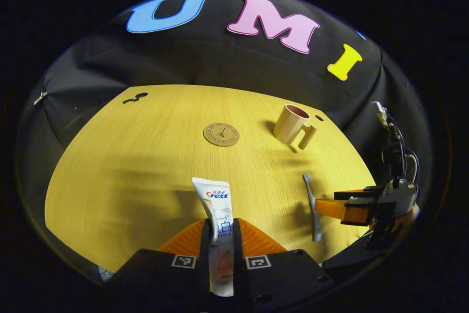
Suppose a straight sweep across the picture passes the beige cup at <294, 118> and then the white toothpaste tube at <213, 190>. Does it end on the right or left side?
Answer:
Left.
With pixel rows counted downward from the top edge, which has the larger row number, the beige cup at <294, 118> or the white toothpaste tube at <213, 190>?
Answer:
The white toothpaste tube.
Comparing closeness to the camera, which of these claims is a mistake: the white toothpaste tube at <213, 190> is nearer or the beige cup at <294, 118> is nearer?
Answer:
The beige cup is nearer.
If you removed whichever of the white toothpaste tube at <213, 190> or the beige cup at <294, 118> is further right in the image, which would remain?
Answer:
The white toothpaste tube.
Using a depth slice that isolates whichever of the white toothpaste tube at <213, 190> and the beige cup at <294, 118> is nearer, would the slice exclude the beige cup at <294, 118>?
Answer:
Yes.
